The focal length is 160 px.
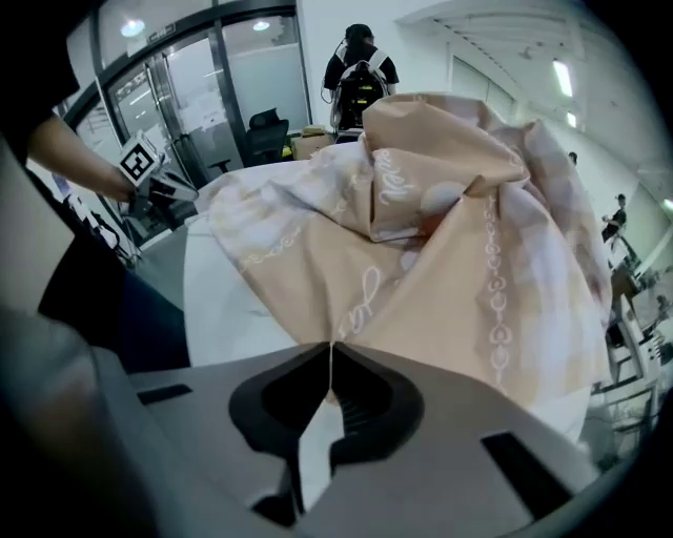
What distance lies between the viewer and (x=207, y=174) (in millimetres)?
1753

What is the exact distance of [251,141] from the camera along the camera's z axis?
1305 millimetres

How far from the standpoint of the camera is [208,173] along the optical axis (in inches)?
69.18

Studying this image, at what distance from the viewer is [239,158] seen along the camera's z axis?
1.78m
